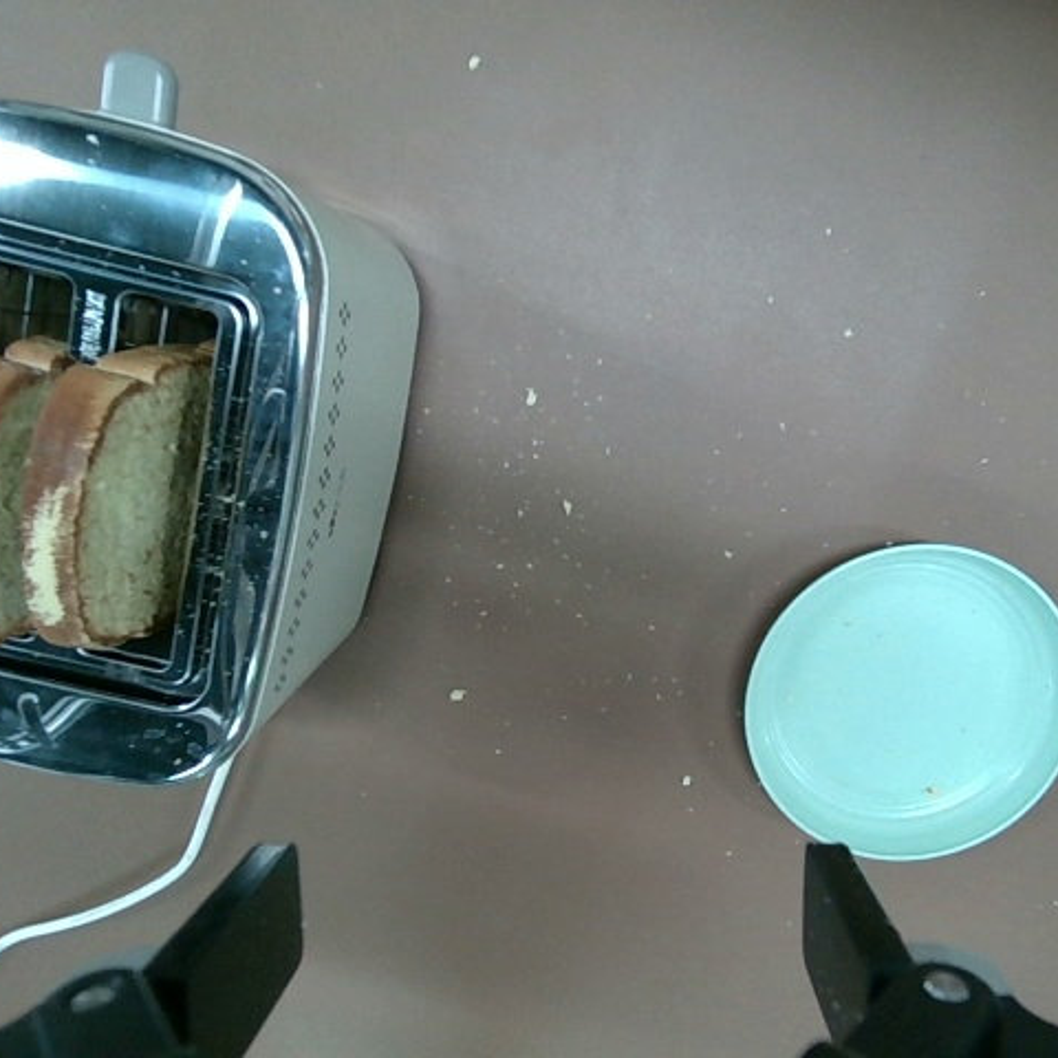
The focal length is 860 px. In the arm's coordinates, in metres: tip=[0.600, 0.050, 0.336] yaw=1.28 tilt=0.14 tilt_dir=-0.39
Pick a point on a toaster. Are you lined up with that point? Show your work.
Toaster: pixel (104, 232)
Spot straight below the gripper: (598, 510)
Error right in the picture ≈ -0.162 m
Error up in the picture ≈ 0.138 m
Picture right, in the arm's axes = (cos(yaw), sin(yaw)) = (cos(1.28), sin(1.28)) = (0.287, 0.958)
Picture up, in the arm's axes = (-sin(yaw), cos(yaw)) = (-0.958, 0.287)
Move = error right · picture right + error up · picture up = -0.162 · (0.287, 0.958) + 0.138 · (-0.958, 0.287) = (-0.179, -0.116) m
New position = tip + move = (0.600, 0.050) + (-0.179, -0.116) = (0.421, -0.066) m
Distance to move = √((-0.179)² + (-0.116)²) = 0.213 m
Lined up (within 0.02 m)? 0.213 ≥ 0.02, so no
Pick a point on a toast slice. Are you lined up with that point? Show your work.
Toast slice: pixel (120, 435)
Spot straight below the gripper: (598, 510)
Error right in the picture ≈ -0.150 m
Error up in the picture ≈ 0.071 m
Picture right, in the arm's axes = (cos(yaw), sin(yaw)) = (cos(1.28), sin(1.28)) = (0.287, 0.958)
Picture up, in the arm's axes = (-sin(yaw), cos(yaw)) = (-0.958, 0.287)
Move = error right · picture right + error up · picture up = -0.150 · (0.287, 0.958) + 0.071 · (-0.958, 0.287) = (-0.111, -0.123) m
New position = tip + move = (0.600, 0.050) + (-0.111, -0.123) = (0.489, -0.073) m
Distance to move = √((-0.111)² + (-0.123)²) = 0.166 m
Lined up (within 0.02 m)? 0.166 ≥ 0.02, so no
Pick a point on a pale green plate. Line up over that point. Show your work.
Pale green plate: pixel (913, 706)
Spot straight below the gripper: (598, 510)
Error right in the picture ≈ 0.188 m
Error up in the picture ≈ -0.124 m
Picture right, in the arm's axes = (cos(yaw), sin(yaw)) = (cos(1.28), sin(1.28)) = (0.287, 0.958)
Picture up, in the arm's axes = (-sin(yaw), cos(yaw)) = (-0.958, 0.287)
Move = error right · picture right + error up · picture up = 0.188 · (0.287, 0.958) + (-0.124) · (-0.958, 0.287) = (0.173, 0.145) m
New position = tip + move = (0.600, 0.050) + (0.173, 0.145) = (0.773, 0.195) m
Distance to move = √(0.173² + 0.145²) = 0.226 m
Lined up before moving (within 0.02 m)? 0.226 ≥ 0.02, so no
